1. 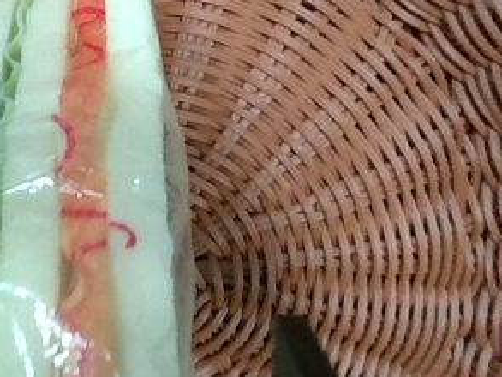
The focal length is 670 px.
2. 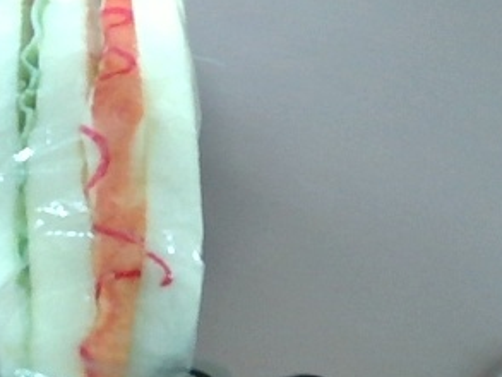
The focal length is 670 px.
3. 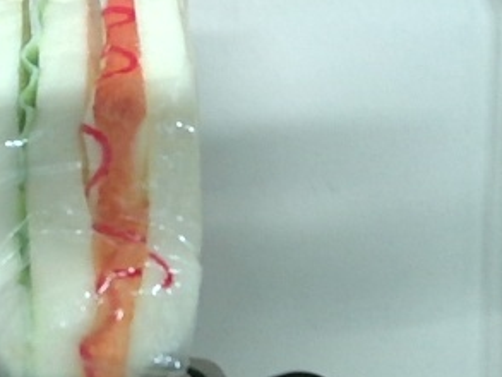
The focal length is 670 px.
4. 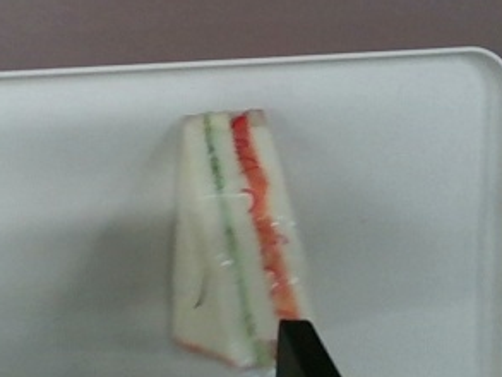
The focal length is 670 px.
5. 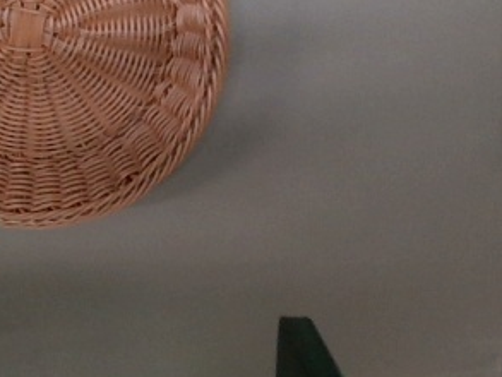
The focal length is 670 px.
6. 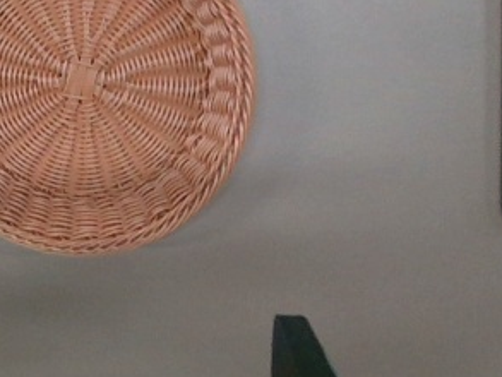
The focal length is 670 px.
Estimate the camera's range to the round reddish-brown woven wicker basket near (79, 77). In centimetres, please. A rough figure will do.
57 centimeters.

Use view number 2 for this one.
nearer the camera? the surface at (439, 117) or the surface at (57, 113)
The surface at (57, 113).

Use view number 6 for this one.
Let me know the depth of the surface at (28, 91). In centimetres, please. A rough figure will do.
57 centimeters.

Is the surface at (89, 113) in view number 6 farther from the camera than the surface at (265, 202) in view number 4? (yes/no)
Yes.

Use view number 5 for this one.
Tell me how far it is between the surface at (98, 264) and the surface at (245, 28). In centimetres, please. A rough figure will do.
24 centimeters.

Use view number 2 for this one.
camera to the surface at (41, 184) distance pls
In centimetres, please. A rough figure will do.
11 centimeters.

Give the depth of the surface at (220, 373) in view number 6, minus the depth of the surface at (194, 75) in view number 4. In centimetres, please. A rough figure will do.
28 centimeters.

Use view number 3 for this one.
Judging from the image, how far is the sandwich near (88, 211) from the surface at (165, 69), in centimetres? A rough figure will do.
3 centimeters.

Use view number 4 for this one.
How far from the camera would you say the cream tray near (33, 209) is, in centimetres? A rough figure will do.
37 centimeters.

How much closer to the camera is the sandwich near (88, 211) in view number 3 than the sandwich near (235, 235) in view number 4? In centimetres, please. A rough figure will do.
25 centimeters.

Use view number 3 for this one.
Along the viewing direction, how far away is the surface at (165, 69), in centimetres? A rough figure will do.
12 centimeters.

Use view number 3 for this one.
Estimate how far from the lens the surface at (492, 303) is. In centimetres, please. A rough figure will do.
37 centimeters.

